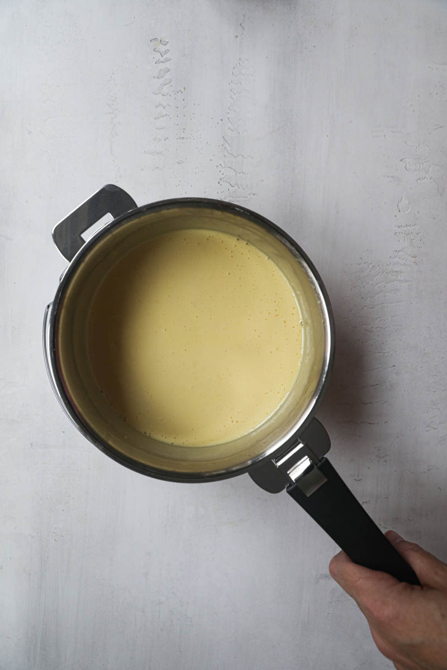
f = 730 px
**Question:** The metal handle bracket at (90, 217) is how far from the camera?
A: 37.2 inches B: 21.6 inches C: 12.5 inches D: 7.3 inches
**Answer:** B

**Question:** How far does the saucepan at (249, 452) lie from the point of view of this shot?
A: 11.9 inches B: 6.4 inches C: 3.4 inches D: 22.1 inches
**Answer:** D

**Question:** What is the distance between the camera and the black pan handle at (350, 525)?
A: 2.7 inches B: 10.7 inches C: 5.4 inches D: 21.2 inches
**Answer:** D

